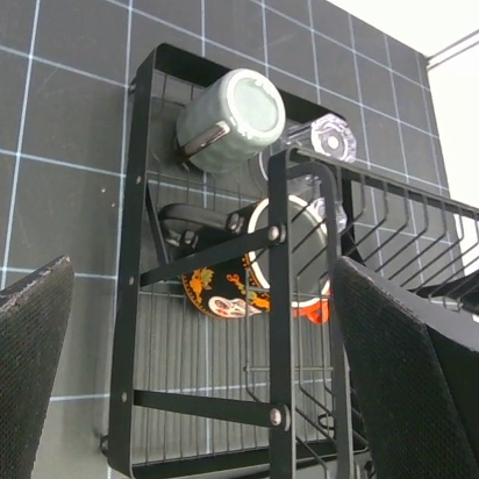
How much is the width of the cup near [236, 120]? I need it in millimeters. Around 80 millimeters across.
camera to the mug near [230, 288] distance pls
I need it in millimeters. The depth is 402 millimeters.
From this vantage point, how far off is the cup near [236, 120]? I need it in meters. Depth: 0.436 meters.
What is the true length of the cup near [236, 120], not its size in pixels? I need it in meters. I'd guess 0.119 meters.
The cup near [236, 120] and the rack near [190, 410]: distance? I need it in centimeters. Looks like 26.2 centimeters.
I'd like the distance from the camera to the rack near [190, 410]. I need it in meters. Looks like 0.291 meters.
